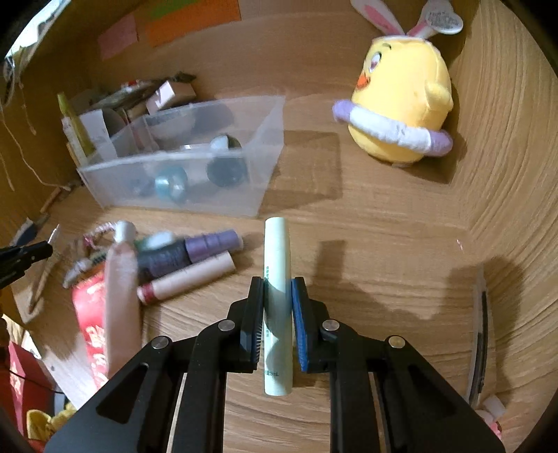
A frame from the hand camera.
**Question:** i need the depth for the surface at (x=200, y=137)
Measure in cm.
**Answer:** That's 30.9 cm.

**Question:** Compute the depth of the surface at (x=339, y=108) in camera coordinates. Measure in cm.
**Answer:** That's 21.3 cm.

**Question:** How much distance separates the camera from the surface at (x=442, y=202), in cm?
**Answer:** It's 19.4 cm away.

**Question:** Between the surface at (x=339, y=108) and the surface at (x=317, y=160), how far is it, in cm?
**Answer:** I'd say 7.5 cm.

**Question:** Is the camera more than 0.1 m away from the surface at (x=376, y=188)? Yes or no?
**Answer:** Yes.

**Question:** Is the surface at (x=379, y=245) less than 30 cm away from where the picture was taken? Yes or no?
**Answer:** Yes.

